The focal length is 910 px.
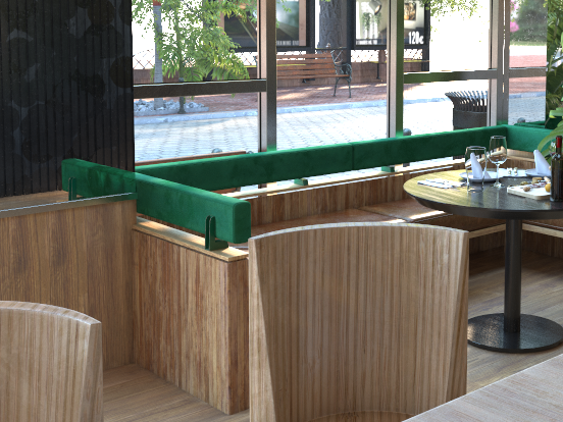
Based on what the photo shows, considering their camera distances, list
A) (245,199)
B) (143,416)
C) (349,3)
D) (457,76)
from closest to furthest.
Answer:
(143,416) < (245,199) < (349,3) < (457,76)

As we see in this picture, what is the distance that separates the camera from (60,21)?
392cm

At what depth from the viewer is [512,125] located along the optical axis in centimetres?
605

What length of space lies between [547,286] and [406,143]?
1.21 meters

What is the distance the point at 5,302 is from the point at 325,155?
3720mm

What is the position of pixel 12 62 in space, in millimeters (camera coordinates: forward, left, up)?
(3845, 1064, 605)

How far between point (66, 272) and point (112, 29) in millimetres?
1059

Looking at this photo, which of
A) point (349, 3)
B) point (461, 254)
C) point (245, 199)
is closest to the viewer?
point (461, 254)

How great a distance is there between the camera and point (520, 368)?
4070 millimetres

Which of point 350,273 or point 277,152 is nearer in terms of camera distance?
point 350,273

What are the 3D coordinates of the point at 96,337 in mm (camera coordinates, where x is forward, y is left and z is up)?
(1412, 260, -179)

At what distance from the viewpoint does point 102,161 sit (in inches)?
163

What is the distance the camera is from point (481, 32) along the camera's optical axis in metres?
6.05

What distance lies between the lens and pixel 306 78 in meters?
5.25

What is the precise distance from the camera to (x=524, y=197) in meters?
4.08

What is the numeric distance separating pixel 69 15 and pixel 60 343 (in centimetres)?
274

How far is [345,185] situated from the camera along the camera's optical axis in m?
5.29

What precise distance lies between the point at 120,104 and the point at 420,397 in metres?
2.54

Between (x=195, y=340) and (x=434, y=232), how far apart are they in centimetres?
216

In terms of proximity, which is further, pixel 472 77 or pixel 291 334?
pixel 472 77

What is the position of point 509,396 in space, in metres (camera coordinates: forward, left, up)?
(1.24, -0.31, -0.25)

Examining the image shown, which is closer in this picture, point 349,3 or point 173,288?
point 173,288

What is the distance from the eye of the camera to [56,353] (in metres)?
1.46
